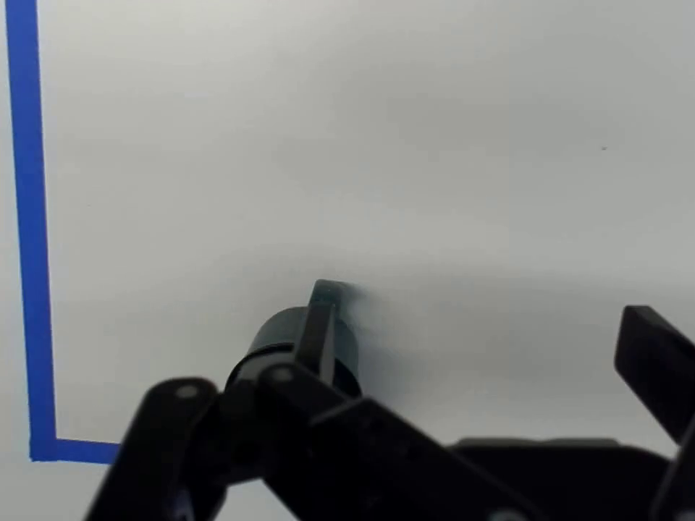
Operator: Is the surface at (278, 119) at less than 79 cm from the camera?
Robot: yes
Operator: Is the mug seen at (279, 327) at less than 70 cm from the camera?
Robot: yes
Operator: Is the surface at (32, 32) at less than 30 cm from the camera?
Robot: no
